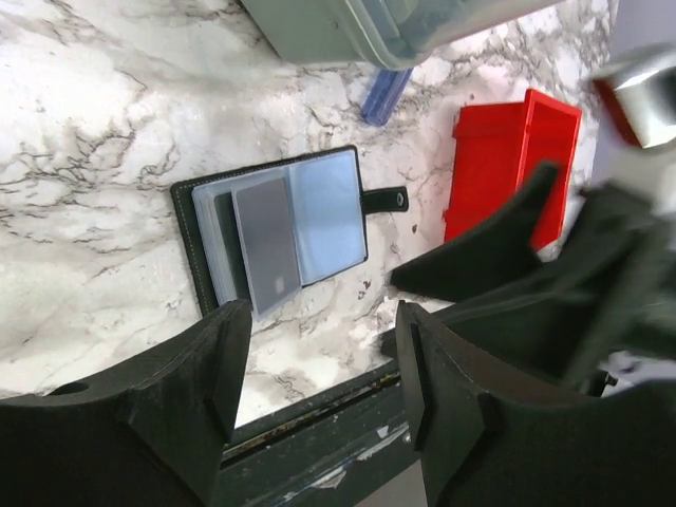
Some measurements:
* **depth at the card holder at x=318, y=185:** 32.9 cm
* **the card holder at x=318, y=185 sideways correction:** left 1.1 cm
* **Euclidean distance to the red bin at x=505, y=137 from fingertips:** 32.2 cm
